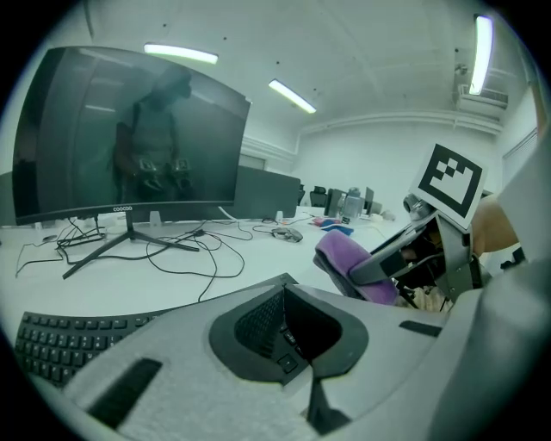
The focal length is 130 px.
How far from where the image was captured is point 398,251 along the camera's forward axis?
4.08 inches

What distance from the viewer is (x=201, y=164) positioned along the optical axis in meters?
0.30

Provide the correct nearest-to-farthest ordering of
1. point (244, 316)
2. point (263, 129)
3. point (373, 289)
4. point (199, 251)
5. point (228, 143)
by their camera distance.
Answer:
point (244, 316) < point (373, 289) < point (199, 251) < point (228, 143) < point (263, 129)

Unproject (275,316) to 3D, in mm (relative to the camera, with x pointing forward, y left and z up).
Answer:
(90, 3, -76)

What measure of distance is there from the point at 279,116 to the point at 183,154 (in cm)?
389.8

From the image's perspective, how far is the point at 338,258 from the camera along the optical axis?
16.5cm

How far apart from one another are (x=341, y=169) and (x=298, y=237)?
9.963 feet

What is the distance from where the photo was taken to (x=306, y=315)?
0.07 metres

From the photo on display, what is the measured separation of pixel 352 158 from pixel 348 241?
3.24 meters

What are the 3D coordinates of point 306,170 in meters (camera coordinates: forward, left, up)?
(3.475, -0.759, 1.403)

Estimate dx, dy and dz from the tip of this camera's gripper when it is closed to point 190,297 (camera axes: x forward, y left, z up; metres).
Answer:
(0.054, 0.147, -0.067)

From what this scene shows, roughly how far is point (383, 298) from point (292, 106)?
3.90 metres

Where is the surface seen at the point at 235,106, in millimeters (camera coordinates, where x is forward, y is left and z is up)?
(309, 134, 348)

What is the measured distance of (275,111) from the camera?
288.0 centimetres

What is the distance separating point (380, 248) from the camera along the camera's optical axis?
167mm

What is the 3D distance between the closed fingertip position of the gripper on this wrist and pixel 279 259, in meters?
0.22

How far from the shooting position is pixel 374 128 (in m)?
2.15

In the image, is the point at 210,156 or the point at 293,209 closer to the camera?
the point at 210,156

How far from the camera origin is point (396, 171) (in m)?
2.00

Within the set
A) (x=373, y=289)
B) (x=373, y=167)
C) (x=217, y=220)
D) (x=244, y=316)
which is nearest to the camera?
(x=244, y=316)

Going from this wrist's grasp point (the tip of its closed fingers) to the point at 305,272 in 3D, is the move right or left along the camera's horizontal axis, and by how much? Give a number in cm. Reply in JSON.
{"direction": "right", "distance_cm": 5.0}

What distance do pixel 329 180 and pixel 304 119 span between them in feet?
6.22

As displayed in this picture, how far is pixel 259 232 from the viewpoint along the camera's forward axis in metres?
0.50

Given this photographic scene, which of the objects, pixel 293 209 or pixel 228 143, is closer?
pixel 228 143

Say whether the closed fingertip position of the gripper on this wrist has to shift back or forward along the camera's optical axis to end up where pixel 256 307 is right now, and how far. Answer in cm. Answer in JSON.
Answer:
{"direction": "back", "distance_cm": 4.0}

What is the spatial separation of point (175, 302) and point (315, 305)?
0.677 ft
